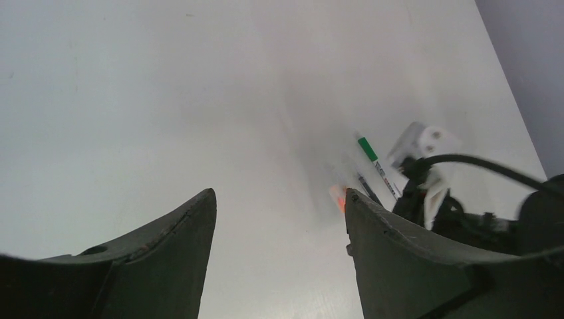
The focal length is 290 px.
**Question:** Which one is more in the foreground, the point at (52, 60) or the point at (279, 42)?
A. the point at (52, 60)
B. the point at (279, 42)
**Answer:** A

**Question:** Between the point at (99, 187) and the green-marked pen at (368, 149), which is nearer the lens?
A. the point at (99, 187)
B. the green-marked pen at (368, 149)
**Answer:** A

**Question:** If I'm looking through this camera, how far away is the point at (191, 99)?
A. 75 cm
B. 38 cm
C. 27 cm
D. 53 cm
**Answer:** B

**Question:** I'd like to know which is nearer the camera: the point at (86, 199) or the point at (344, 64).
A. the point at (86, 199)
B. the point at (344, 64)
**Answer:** A

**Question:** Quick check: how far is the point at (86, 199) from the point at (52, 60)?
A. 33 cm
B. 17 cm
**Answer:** B

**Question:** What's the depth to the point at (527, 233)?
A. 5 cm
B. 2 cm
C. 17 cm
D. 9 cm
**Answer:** C

